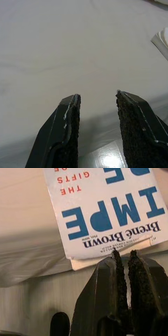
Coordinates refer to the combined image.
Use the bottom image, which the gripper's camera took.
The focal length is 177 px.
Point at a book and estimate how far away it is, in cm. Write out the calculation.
Position in the image: (102, 195)
Edges: (52, 205), (155, 178)
Span in pixels = √((155 - 52)² + (205 - 178)²) = 106 px
Real span ≈ 14.8 cm
Depth = focal length · real span / span in pixels = 177 · 14.8 / 106 = 24.7 cm
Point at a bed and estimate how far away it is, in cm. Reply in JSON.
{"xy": [6, 208], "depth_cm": 26.7}
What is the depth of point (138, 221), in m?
0.245
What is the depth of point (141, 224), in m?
0.245
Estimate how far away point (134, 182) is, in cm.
24.8
